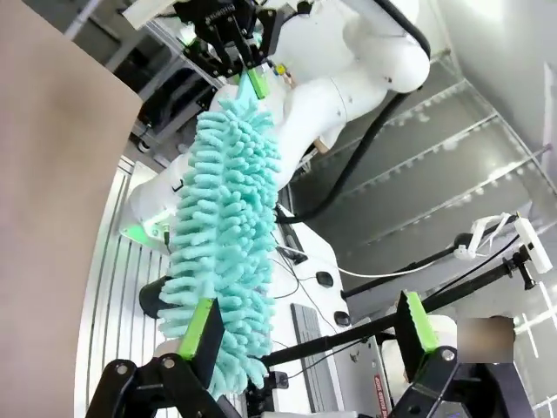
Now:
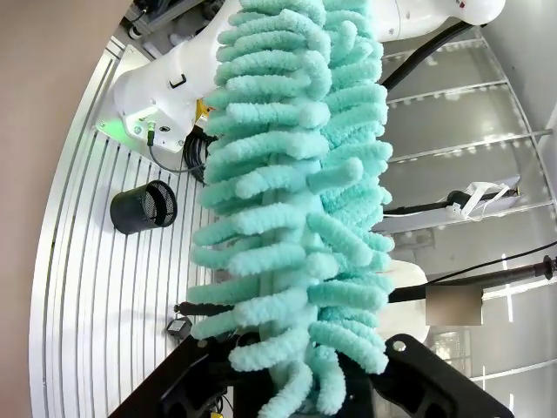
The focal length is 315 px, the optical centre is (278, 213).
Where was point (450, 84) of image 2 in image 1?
[445, 134]
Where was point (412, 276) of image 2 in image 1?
[439, 326]
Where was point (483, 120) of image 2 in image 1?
[484, 159]
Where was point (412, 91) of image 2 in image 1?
[411, 152]
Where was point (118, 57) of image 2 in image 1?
[130, 173]
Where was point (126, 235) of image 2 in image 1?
[155, 320]
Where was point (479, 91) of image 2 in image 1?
[474, 132]
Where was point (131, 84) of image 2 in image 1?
[144, 194]
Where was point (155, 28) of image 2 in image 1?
[161, 140]
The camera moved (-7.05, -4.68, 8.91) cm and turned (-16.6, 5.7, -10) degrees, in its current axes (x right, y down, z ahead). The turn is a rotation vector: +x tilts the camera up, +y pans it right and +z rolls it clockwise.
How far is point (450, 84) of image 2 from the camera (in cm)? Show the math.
Match in image 1: (445, 134)
Lens distortion: too large to triangulate
Depth ≈ 240.4 cm
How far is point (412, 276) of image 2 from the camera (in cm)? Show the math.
Match in image 1: (439, 326)
Lens distortion: too large to triangulate
Depth ≈ 128.1 cm
